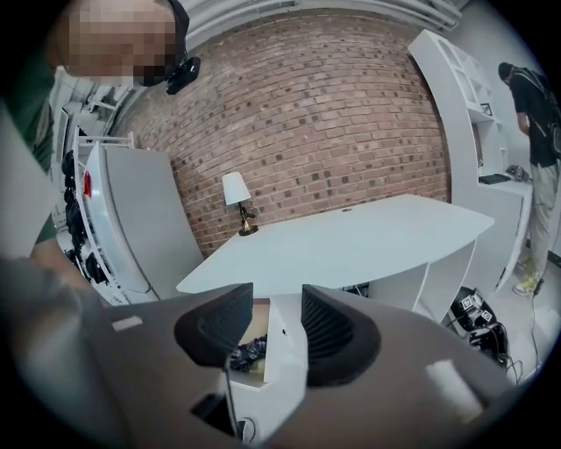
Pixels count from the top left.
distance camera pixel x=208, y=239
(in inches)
39.8 inches

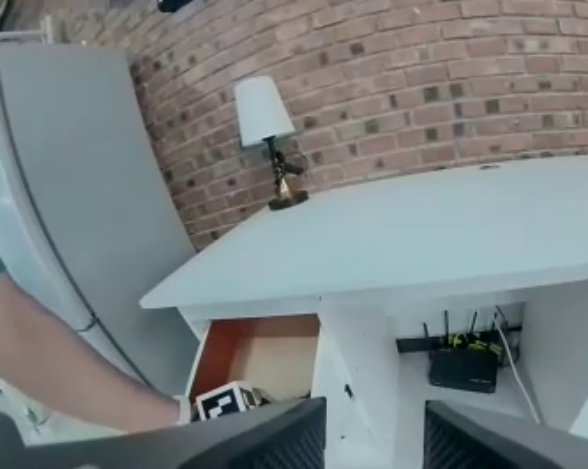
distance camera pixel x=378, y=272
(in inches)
12.1 inches

